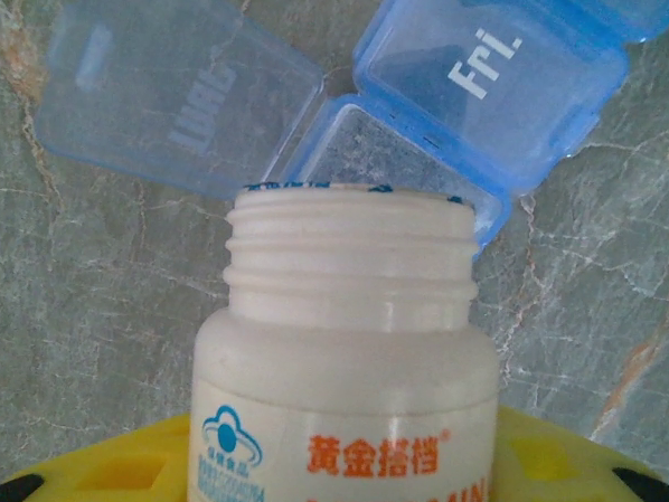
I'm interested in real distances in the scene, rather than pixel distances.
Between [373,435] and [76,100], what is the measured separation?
0.06m

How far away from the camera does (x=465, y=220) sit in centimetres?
6.2

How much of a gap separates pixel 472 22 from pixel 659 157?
0.06 m

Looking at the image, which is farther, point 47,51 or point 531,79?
point 47,51

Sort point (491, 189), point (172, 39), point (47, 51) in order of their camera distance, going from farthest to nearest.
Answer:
1. point (47, 51)
2. point (491, 189)
3. point (172, 39)

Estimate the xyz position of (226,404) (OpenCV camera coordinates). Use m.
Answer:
(-0.014, 0.020, 0.057)

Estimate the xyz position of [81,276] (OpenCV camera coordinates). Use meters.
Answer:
(-0.070, 0.007, 0.120)

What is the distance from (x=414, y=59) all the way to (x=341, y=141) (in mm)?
19

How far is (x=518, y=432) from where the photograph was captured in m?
0.07

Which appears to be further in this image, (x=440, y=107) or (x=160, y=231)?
(x=160, y=231)

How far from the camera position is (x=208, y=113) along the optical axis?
0.07 meters

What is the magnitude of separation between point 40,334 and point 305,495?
4.44 inches

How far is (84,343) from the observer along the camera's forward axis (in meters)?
0.13

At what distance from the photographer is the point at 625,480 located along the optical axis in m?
0.06

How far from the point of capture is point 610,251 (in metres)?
0.10

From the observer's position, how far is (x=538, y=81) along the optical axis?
7.3 centimetres

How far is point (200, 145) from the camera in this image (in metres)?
0.07

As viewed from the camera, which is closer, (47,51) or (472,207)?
(472,207)

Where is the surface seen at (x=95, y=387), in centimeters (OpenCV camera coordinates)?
(-7.3, 4.2, 13.2)

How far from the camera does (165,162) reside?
0.219ft

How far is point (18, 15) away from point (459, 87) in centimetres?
10.1

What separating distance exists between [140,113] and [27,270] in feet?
0.29

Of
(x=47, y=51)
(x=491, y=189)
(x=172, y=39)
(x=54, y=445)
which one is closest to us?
(x=172, y=39)
